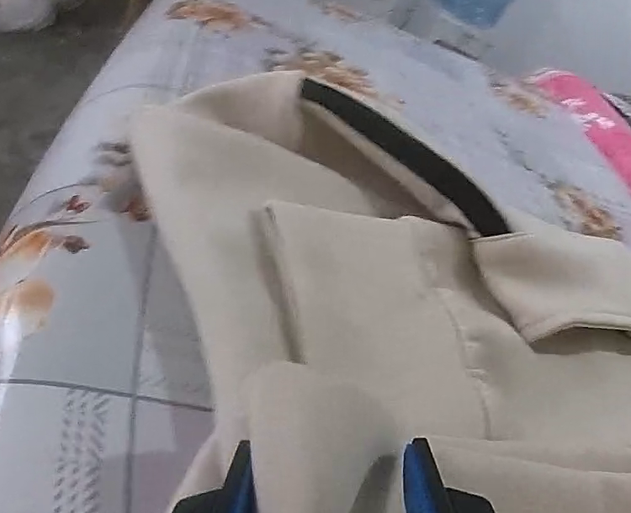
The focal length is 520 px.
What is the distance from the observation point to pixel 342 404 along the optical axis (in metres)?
0.123

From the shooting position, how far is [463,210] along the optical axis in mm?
242

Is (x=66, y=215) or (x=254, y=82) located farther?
(x=254, y=82)

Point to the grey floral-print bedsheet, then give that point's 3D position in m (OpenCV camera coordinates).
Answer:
(62, 332), at (-0.081, 0.022, 0.150)

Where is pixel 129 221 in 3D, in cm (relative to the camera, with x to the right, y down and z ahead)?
(-7.3, -1.5, 19.4)

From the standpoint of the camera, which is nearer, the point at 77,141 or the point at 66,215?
the point at 66,215

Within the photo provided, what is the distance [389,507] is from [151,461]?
6.7 centimetres

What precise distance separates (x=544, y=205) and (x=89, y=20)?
4.850ft

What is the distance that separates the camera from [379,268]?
0.200 metres

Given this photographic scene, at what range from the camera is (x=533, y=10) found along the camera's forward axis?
189.1 cm

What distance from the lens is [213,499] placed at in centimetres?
8.7

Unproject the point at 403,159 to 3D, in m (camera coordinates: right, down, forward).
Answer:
(0.041, -0.047, 0.241)

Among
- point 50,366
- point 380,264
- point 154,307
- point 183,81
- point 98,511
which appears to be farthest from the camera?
point 183,81

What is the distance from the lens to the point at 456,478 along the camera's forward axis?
0.143 metres

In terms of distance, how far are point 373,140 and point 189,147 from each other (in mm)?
86

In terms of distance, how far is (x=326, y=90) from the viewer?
9.50 inches

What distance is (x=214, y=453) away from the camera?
131 millimetres
